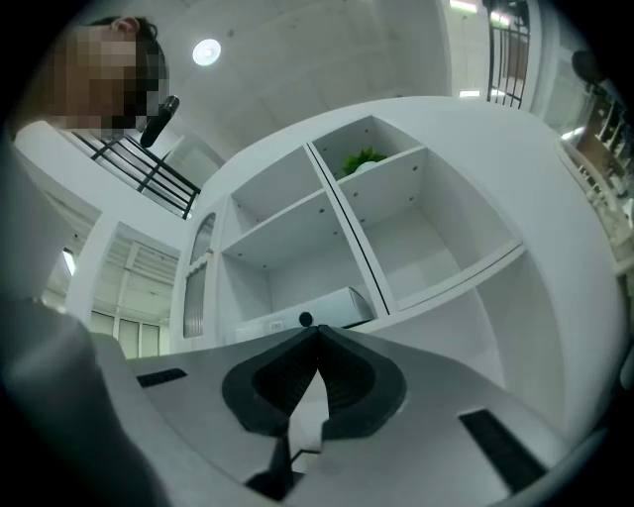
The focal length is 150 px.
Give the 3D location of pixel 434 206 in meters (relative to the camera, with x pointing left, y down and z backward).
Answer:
(-0.354, -0.147, -0.380)

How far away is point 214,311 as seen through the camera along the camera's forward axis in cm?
34.7

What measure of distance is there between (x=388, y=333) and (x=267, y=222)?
1.554 feet

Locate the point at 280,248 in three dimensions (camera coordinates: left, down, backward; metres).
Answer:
(0.132, -0.022, -0.516)

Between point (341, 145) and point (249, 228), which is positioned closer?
point (341, 145)

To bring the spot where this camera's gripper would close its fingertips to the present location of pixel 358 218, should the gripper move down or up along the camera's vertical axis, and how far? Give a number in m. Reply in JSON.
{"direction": "up", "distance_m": 0.171}

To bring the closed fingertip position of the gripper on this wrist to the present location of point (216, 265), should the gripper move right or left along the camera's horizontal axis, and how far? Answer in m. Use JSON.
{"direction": "left", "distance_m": 0.312}

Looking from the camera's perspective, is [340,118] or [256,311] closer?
[256,311]

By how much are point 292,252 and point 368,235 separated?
0.283 m

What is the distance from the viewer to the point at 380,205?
44.3 centimetres

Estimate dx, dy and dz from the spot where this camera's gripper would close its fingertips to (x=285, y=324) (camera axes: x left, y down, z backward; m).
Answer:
(0.053, 0.076, -0.151)

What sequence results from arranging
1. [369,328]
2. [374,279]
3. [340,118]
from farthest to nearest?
[340,118] > [374,279] > [369,328]

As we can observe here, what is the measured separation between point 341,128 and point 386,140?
0.174m

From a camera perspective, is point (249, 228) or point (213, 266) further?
point (249, 228)

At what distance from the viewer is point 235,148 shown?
2.401 meters

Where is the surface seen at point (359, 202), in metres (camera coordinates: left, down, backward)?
(-0.117, -0.150, -0.412)

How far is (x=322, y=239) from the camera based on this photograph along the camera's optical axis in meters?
0.530

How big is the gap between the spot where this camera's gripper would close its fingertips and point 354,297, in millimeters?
144

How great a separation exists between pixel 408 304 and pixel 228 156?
3.684 m

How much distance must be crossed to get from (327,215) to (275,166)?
338 millimetres

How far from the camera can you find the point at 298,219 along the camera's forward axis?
42.0 cm

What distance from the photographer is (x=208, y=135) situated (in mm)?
2018

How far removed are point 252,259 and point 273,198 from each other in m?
0.320

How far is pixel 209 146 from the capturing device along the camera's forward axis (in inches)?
86.43

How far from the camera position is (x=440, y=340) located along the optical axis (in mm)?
315

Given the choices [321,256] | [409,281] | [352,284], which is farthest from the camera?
[321,256]

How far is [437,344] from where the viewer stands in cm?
31.5
